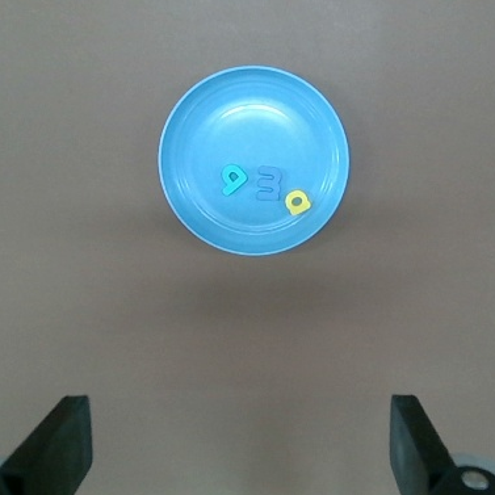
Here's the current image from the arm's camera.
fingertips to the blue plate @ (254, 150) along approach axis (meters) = 0.390
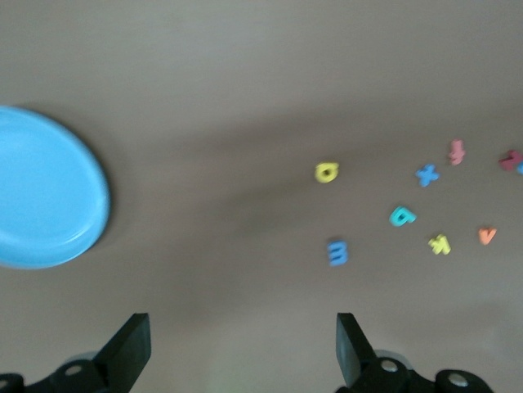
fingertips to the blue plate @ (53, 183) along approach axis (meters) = 0.226
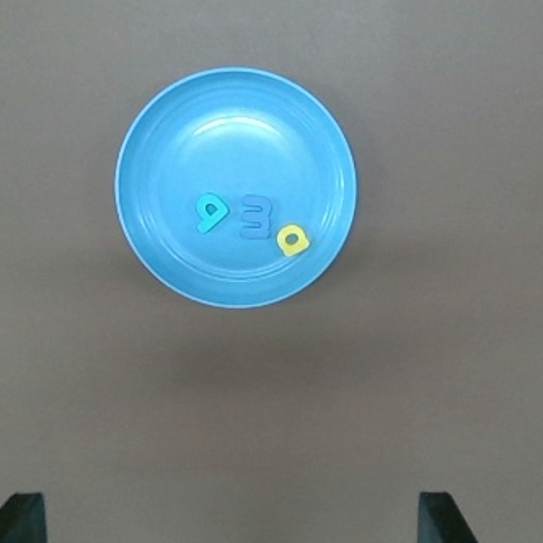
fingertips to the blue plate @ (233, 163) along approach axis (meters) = 0.380
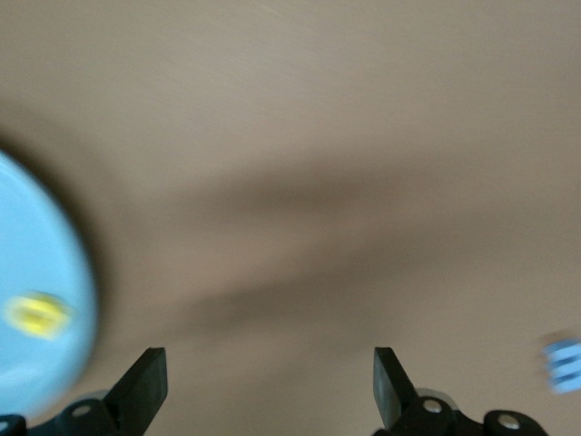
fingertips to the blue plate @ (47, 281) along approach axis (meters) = 0.047
